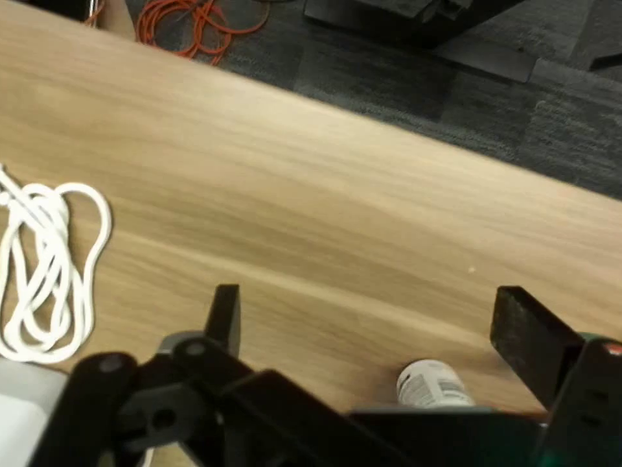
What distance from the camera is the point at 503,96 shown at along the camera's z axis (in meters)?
1.359

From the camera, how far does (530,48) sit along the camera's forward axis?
1.335m

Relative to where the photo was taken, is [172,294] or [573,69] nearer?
[172,294]

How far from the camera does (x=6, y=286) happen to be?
33.5 cm

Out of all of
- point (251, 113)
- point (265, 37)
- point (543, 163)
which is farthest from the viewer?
point (543, 163)

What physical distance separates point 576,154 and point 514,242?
48.97 inches

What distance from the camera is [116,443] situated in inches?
3.49

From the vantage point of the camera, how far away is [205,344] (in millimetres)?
114

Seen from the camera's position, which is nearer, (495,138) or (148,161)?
(148,161)

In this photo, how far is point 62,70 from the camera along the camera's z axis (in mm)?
305

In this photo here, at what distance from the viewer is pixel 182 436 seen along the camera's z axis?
113 millimetres

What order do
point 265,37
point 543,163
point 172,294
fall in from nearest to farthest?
1. point 172,294
2. point 265,37
3. point 543,163

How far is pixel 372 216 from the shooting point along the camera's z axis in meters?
0.329

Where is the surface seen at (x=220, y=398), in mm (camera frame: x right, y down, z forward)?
(-18, 33, 93)

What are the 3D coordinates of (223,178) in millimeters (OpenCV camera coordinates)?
(-60, -37, 321)

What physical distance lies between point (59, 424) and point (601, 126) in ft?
5.207

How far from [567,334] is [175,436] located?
105 mm

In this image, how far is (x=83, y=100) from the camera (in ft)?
1.014

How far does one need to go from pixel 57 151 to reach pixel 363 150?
0.682ft

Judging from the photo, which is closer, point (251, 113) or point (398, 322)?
point (251, 113)

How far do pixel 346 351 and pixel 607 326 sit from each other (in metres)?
0.183

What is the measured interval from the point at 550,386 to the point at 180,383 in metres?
0.098

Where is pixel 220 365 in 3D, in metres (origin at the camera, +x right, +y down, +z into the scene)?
(-0.021, 0.030, 0.107)
